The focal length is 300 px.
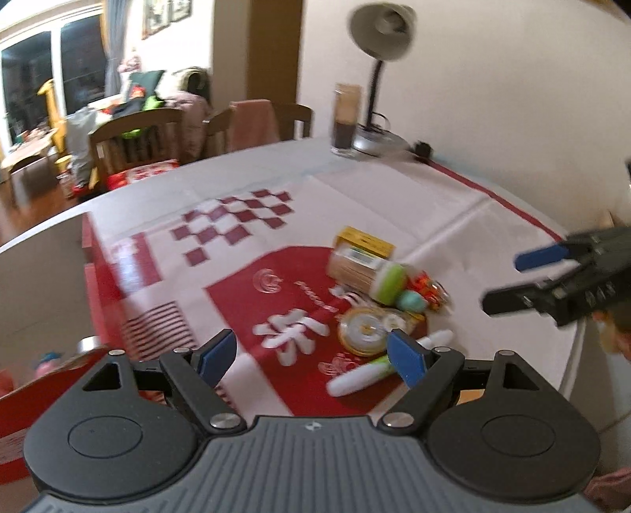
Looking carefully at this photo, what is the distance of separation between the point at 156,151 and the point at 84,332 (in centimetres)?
166.3

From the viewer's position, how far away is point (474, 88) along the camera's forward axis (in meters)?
0.645

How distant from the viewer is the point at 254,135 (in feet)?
3.398

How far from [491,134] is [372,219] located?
1.791ft

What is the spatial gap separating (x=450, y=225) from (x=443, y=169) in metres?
0.302

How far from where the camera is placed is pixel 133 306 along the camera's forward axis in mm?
299

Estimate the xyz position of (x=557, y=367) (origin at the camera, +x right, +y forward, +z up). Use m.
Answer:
(0.304, 0.257, -0.129)

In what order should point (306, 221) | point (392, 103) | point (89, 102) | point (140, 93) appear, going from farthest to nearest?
point (89, 102) > point (140, 93) > point (392, 103) > point (306, 221)

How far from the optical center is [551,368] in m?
0.258

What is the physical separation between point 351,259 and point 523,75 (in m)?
0.747

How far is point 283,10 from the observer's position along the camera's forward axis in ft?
5.530

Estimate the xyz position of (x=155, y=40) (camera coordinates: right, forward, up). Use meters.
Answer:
(-1.802, 2.299, 2.560)

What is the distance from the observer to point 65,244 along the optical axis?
249 mm

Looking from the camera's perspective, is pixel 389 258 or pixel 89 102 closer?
pixel 389 258

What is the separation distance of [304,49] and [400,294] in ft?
3.994

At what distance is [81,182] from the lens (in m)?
1.821

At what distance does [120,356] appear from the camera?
0.084m

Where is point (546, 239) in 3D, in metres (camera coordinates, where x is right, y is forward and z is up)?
(0.493, 0.483, 0.052)

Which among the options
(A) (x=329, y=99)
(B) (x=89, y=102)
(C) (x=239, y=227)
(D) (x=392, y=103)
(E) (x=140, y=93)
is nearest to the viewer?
(C) (x=239, y=227)

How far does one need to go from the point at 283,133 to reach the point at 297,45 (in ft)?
4.963

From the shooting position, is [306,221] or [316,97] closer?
[306,221]

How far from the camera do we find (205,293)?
0.325 meters

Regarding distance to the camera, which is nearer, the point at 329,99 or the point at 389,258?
the point at 389,258
